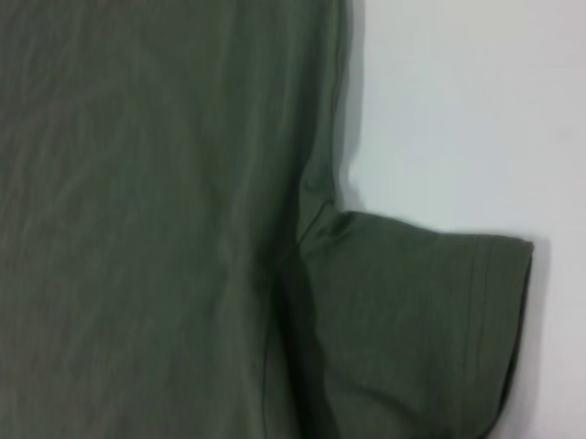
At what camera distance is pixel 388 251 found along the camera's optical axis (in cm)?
23.8

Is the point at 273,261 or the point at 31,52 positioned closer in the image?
the point at 273,261

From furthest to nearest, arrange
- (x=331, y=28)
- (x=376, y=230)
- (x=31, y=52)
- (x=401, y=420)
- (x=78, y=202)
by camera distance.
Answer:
(x=31, y=52) → (x=78, y=202) → (x=331, y=28) → (x=376, y=230) → (x=401, y=420)

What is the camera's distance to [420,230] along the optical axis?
0.772ft

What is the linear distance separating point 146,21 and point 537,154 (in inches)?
11.42

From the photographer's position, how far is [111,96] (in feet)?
1.257

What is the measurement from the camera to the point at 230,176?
30.0cm

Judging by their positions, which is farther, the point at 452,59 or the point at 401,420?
the point at 452,59

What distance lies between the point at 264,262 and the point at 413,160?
0.085m

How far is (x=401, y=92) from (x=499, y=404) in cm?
14.5

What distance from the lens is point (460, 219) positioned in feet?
0.751

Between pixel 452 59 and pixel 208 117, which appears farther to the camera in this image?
pixel 208 117

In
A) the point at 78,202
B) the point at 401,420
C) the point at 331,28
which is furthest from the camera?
the point at 78,202

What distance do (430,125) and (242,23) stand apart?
15.3 centimetres

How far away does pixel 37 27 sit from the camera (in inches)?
18.64

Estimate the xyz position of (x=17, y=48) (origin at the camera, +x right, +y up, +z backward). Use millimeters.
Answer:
(-239, 147, -478)

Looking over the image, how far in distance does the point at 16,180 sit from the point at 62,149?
0.046 m

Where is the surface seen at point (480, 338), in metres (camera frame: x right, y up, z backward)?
(0.068, -0.044, -0.209)

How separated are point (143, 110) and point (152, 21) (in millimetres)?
76

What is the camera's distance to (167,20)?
0.384m

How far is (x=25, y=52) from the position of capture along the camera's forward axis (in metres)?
0.468

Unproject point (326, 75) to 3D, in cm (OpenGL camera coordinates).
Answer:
(1.5, 7.7, -29.2)

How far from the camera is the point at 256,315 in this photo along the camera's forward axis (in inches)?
10.14
